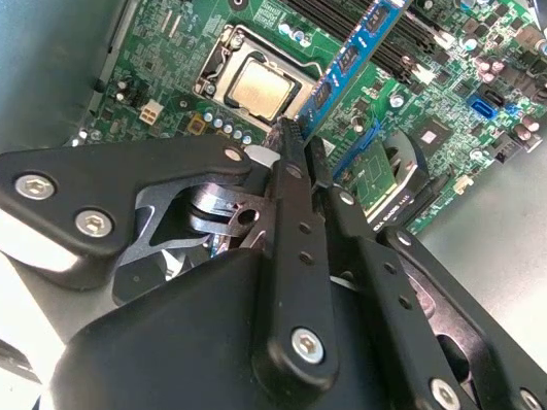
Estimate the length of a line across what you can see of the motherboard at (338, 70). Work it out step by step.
True span: about 25.3 cm
Opposite edges: (137, 9), (536, 131)
Span in the image = sqrt((536 - 137)^2 + (131 - 9)^2) = 417 px
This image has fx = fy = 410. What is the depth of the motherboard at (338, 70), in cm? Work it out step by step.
Depth = focal length * true span / span in the image = 410 * 25.3 / 417 = 24.9 cm
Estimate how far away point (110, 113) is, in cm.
27.9
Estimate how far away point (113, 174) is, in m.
0.087
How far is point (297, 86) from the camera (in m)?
0.252
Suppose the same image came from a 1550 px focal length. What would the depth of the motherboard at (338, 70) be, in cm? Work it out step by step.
Depth = focal length * true span / span in the image = 1550 * 25.3 / 417 = 94.0 cm
